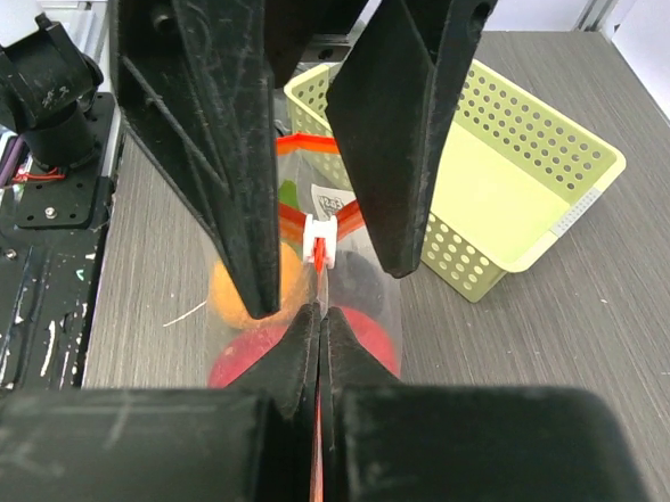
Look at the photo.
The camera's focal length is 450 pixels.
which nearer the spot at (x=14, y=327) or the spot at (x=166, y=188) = The spot at (x=14, y=327)
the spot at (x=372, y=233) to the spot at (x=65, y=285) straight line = 14 inches
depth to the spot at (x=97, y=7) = 25 inches
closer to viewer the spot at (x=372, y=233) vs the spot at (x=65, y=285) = The spot at (x=372, y=233)
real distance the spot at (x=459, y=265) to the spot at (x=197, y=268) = 10 inches
